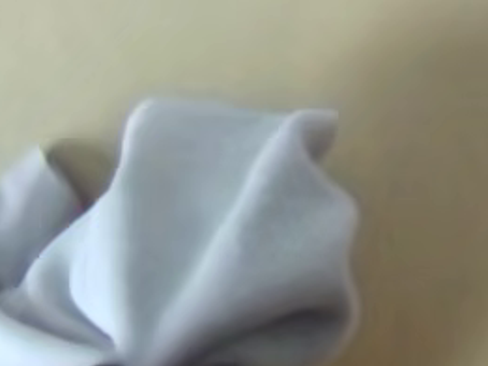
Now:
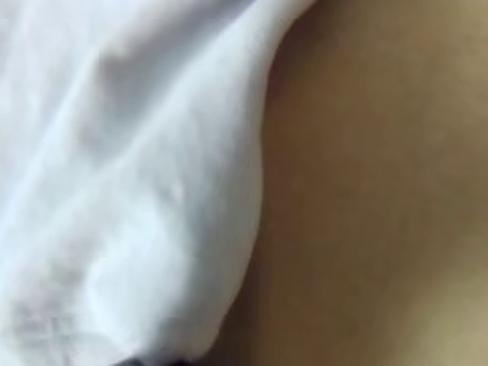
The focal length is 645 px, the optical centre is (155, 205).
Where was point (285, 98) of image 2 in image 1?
out of view
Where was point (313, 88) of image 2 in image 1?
out of view
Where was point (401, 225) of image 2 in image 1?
out of view
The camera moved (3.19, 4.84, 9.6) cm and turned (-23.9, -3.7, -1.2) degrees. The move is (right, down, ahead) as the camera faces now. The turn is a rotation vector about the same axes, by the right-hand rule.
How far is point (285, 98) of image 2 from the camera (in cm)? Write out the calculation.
Match in image 1: out of view, so can't triangulate
Estimated depth ≈ 13.6 cm
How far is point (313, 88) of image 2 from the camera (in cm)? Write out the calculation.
Match in image 1: out of view, so can't triangulate
Estimated depth ≈ 13.3 cm
